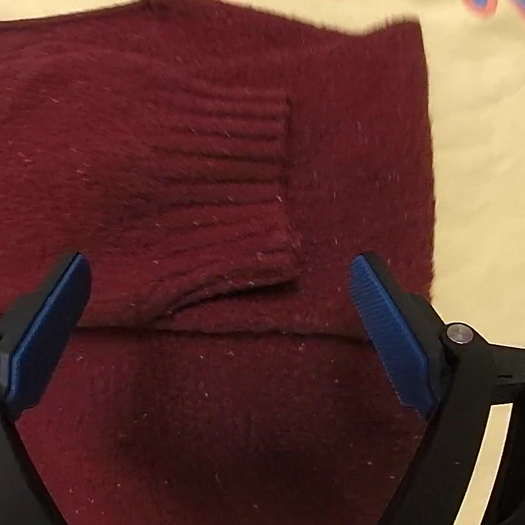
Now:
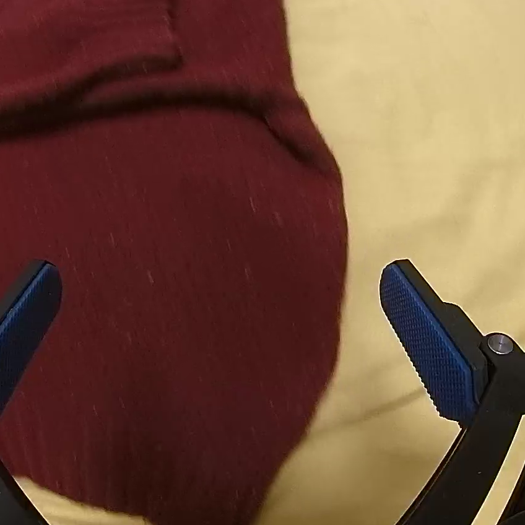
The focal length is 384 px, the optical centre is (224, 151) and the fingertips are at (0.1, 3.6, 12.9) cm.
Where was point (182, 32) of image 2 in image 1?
[299, 212]
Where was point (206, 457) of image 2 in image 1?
out of view
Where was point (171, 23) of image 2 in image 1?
[285, 200]
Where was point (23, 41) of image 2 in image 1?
[64, 192]
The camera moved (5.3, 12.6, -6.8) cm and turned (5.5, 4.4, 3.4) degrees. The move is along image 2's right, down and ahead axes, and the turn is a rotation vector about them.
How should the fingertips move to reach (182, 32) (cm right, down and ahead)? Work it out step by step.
Match in image 1: (299, 212)
Lens distortion: small
Corrected for the turn = (299, 212) rotated by (-5.5, -4.4, -3.4) degrees = (275, 246)
Disparity in y = 246 − 32 = 214 px
Pixels from centre = 246 − 151 = 95 px
Depth = (focal length × move down − pixels from centre × move ahead) ÷ disparity = (384 × 12.6 − 95 × (-6.8)) ÷ 214 = (4838.4 − (-646)) ÷ 214 = 5484.4 ÷ 214 = 25.6 cm
Right of the camera ≈ -2.9 cm
Down from the camera ≈ -8.3 cm
From the fingertips = (right, down, depth) − fingertips = (-2.9, -8.3, 25.6) − (0.1, 3.6, 12.9) = (-3.0, -11.9, 12.7) cm
Is that point where the fingertips would close? no
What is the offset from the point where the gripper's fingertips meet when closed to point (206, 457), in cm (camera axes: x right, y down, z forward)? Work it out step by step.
Match in image 1: out of view, so can't triangulate
Estimated depth ≈ 13.9 cm
Right of the camera ≈ -0.8 cm
Down from the camera ≈ 14.5 cm
From the fingertips = (right, down, depth) − fingertips = (-0.8, 14.5, 13.9) − (0.1, 3.6, 12.9) = (-0.9, 10.9, 1.0) cm
Is that point where the fingertips would close? no
